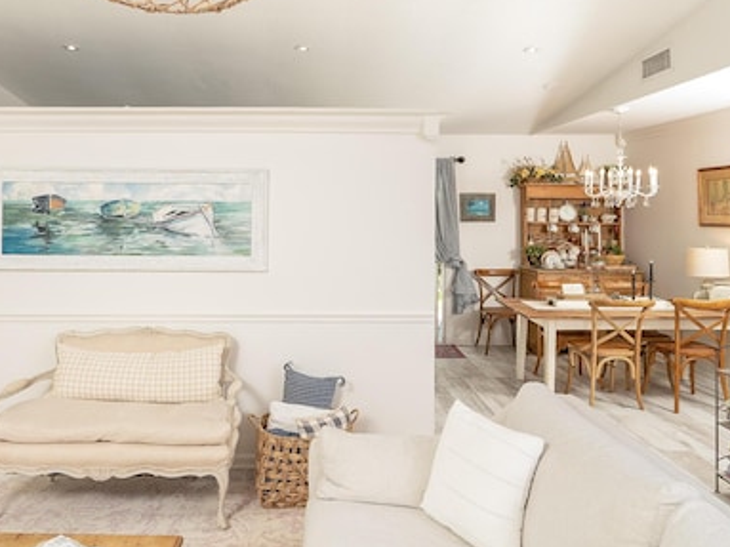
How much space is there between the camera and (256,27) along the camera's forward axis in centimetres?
386

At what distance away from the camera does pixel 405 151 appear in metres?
3.44

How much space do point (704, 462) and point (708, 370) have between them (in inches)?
103

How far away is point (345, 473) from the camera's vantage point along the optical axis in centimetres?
215

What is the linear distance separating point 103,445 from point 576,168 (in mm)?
5829

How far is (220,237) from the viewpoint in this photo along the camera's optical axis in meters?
3.37

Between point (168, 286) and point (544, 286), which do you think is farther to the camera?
point (544, 286)

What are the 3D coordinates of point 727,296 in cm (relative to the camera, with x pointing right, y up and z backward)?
(290, -17, -522)

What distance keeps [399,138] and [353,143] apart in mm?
266

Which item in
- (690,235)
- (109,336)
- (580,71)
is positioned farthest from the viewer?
(690,235)

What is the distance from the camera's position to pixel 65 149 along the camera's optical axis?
323 cm

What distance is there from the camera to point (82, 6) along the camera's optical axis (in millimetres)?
3429

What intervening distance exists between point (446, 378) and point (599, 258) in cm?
239

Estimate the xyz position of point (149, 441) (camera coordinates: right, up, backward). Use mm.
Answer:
(-995, -767, -2651)

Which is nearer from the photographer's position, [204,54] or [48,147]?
[48,147]

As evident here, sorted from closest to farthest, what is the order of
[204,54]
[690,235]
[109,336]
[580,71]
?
[109,336]
[204,54]
[580,71]
[690,235]

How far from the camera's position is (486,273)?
6.87m

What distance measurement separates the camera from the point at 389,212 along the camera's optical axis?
3.48 m

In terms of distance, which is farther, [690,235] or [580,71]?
[690,235]

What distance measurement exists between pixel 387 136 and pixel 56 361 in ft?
7.65

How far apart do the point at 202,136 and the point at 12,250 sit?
51.1 inches

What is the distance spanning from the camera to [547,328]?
15.5ft

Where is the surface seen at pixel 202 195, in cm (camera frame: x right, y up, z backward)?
(-95, 46, -333)
